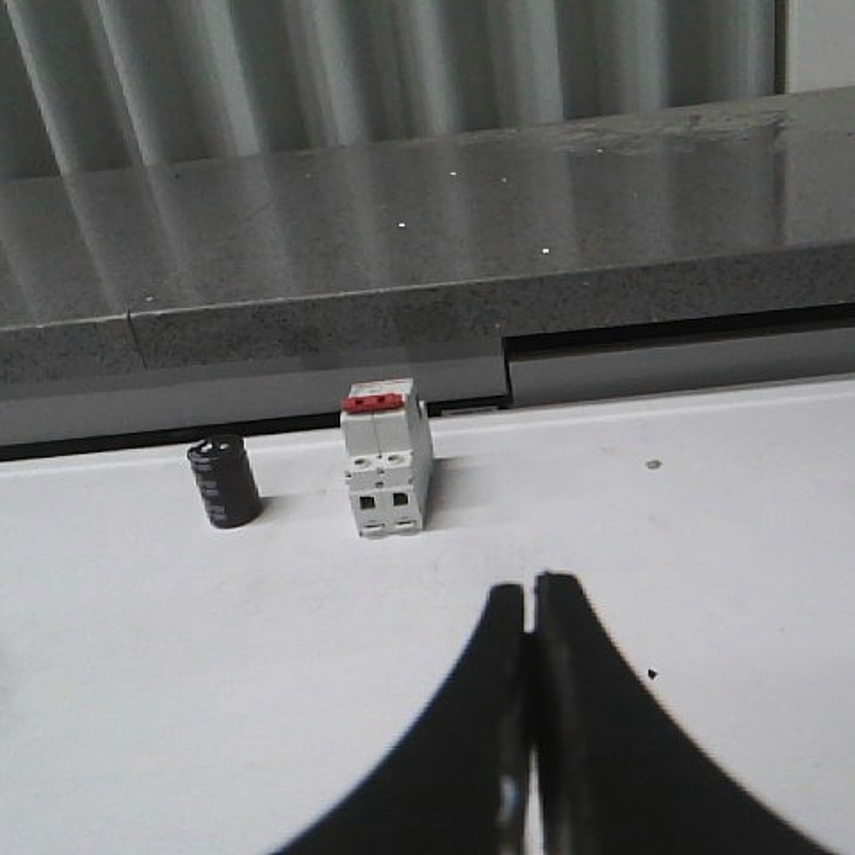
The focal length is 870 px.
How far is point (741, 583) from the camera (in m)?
0.41
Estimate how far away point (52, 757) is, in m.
0.36
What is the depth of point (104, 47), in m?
1.01
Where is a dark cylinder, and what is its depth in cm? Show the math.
Location: (219, 462)
Edge pixels: (210, 437), (241, 524)
Span in the image = sqrt((241 - 210)^2 + (524 - 437)^2) = 92 px
Real span ≈ 5.2 cm
Depth = focal length * real span / span in the image = 870 * 5.2 / 92 = 49.2 cm
